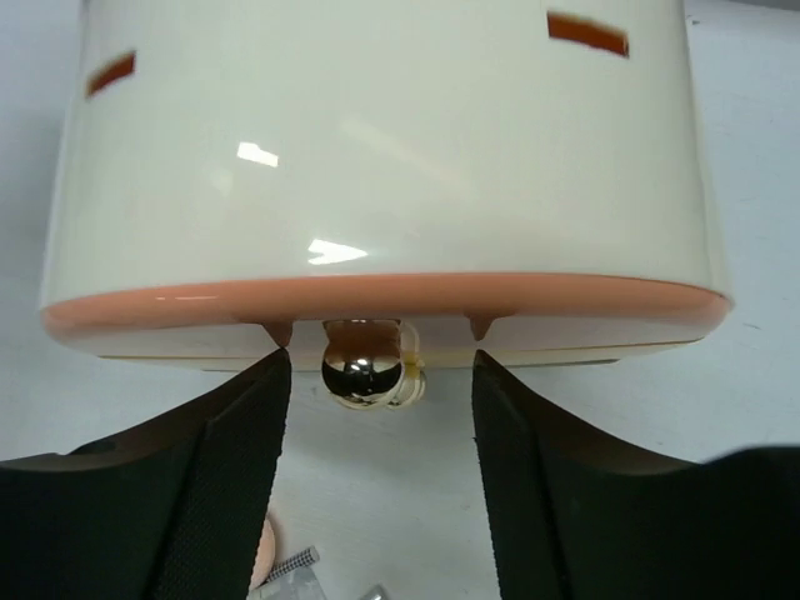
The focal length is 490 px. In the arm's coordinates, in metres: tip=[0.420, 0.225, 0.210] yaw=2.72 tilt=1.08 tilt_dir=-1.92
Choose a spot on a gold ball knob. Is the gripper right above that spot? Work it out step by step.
Gold ball knob: at (364, 363)
Going straight down, the gripper lands at: (379, 361)
Error right in the picture ≈ -0.004 m
Error up in the picture ≈ -0.001 m
Picture right, in the arm's axes = (cos(yaw), sin(yaw)) = (cos(2.72), sin(2.72)) = (-0.912, 0.409)
Picture up, in the arm's axes = (-sin(yaw), cos(yaw)) = (-0.409, -0.912)
Move = error right × picture right + error up × picture up = -0.004 × (-0.912, 0.409) + (-0.001) × (-0.409, -0.912) = (0.004, -0.001) m
Goal = tip + move = (0.420, 0.225) + (0.004, -0.001) = (0.424, 0.224) m
Distance to move = √(0.004² + (-0.001)²) = 0.004 m
Lined up (within 0.02 m)? 0.004 < 0.02, so yes
